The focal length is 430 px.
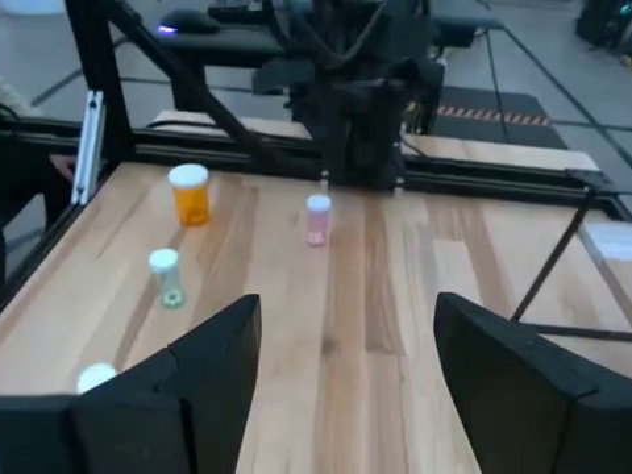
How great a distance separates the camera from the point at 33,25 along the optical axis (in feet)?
11.90

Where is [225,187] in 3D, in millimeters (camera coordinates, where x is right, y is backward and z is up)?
(-129, -609, 71)

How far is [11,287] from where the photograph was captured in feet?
1.44

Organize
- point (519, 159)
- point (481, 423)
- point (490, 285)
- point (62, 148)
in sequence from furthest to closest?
1. point (519, 159)
2. point (62, 148)
3. point (490, 285)
4. point (481, 423)

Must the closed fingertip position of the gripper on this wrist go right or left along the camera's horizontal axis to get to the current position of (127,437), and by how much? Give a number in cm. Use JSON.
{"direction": "left", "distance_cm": 2.9}

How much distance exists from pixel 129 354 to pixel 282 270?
0.598 ft

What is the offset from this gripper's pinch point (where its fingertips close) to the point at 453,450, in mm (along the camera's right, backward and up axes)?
(105, -242, -158)

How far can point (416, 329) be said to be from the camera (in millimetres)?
443

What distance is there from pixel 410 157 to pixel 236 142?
0.889 feet

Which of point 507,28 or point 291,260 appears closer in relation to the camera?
point 291,260

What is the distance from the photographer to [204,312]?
0.44 m

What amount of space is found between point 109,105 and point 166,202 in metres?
0.16

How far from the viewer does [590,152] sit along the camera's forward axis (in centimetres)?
256.1

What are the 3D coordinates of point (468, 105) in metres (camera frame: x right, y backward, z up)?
(1.046, -2.935, 0.901)

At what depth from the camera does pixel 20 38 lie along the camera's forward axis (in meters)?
3.39

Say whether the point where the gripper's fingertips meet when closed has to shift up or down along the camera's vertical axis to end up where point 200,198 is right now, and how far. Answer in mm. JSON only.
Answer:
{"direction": "up", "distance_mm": 66}

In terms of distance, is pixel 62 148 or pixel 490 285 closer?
pixel 490 285

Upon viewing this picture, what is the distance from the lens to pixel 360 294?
0.47 metres

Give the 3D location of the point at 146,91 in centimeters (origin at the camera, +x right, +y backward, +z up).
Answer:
(-107.7, -268.0, 92.5)

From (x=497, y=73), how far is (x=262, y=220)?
355.8cm

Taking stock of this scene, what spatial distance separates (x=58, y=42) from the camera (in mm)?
3383

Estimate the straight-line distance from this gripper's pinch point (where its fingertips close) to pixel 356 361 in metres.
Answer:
0.32

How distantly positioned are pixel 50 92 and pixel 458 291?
3.08 m

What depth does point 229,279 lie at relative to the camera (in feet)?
1.56

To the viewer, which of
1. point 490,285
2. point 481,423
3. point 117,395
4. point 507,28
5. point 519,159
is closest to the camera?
point 117,395

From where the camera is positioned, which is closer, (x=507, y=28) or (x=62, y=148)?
(x=62, y=148)

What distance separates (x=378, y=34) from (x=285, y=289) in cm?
26.9
